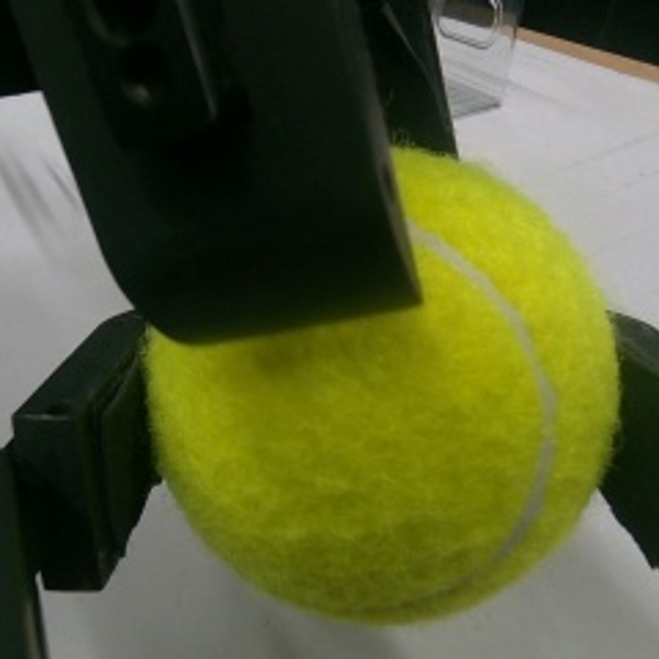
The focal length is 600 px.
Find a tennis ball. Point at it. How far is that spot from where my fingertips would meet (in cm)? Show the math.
Where the fingertips would meet: at (367, 364), depth ~ 11.2 cm
Tennis ball: at (383, 446), depth ~ 4.8 cm
Forward = object depth - fingertip depth = 4.8 - 11.2 = -6.4 cm
Right of the fingertips ~ -0.4 cm
Down from the fingertips ~ 0.3 cm
Total distance = sqrt(forward**2 + right**2 + down**2) = sqrt((-6.4)**2 + (-0.4)**2 + 0.3**2) = 6.4 cm
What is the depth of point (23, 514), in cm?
6.1
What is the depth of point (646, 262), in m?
0.243
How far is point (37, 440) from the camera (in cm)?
6.5
